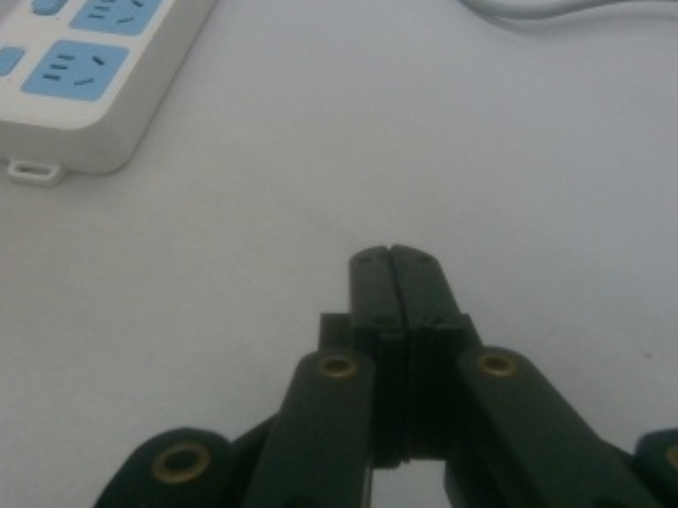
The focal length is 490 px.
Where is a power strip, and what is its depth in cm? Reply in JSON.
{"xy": [52, 97], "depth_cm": 19.3}
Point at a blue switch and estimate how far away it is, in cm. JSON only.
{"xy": [41, 7], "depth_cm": 22.0}
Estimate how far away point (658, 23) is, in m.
0.279
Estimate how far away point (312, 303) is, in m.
0.183
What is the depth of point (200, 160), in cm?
21.6
